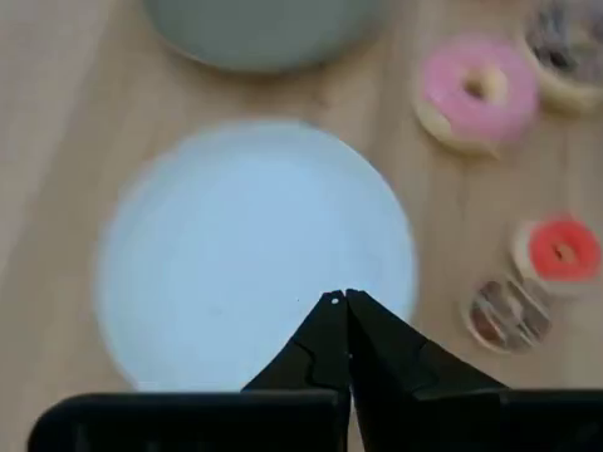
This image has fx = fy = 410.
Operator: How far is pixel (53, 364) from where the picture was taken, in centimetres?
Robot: It's 25.5 cm away.
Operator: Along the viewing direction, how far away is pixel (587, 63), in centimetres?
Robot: About 27.6 cm from the camera.
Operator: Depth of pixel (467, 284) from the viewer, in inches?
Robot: Somewhere near 10.4 in.
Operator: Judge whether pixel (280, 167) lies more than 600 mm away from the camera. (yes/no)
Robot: no
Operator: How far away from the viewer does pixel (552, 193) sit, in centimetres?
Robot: 28.1 cm.
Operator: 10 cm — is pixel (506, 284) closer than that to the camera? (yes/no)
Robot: no
